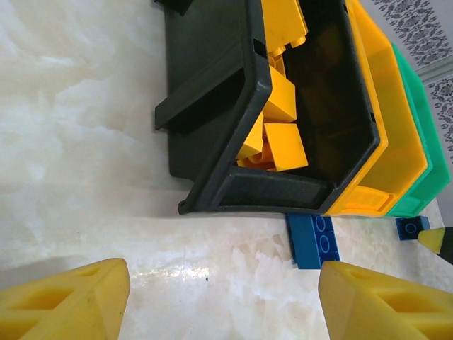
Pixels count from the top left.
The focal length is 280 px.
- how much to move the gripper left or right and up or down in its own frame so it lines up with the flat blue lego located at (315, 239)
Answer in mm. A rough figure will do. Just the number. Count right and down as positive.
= (+66, +60)
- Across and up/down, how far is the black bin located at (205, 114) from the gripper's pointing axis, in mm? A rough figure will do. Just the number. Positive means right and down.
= (-9, -38)
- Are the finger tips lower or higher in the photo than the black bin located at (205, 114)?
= lower
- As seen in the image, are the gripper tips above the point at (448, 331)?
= yes
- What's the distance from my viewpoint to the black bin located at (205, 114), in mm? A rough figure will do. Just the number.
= 135
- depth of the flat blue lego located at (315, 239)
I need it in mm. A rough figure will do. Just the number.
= 201
